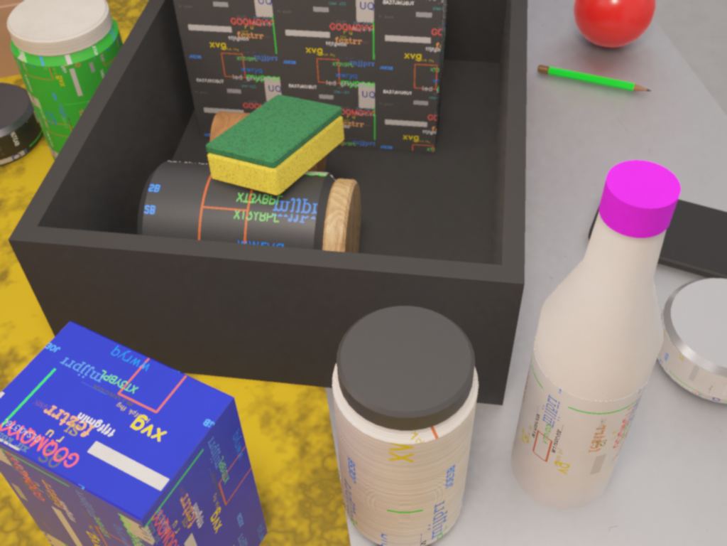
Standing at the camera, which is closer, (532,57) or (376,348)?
(376,348)

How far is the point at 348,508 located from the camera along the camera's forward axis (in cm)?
48.1

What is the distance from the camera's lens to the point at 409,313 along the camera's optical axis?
41.8 centimetres

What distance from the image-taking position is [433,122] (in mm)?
691

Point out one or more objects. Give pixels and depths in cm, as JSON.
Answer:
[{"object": "bottle", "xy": [596, 345], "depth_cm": 38.9}, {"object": "jar", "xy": [404, 423], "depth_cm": 38.3}]

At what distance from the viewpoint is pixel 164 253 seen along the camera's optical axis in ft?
1.576

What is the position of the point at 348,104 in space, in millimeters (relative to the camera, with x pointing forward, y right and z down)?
(689, -12, -139)

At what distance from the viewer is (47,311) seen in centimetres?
53.8

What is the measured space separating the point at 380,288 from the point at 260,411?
5.30 inches

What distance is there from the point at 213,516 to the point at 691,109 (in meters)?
0.569

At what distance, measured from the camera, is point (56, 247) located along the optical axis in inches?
19.26

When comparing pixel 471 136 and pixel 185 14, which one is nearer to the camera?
pixel 185 14

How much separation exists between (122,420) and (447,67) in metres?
0.532

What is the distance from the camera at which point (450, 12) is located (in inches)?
30.33

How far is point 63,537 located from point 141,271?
153mm

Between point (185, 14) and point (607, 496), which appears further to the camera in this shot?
point (185, 14)

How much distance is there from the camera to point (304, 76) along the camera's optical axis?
2.218 feet

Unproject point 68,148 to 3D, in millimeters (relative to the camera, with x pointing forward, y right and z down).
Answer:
(546, -193, -81)
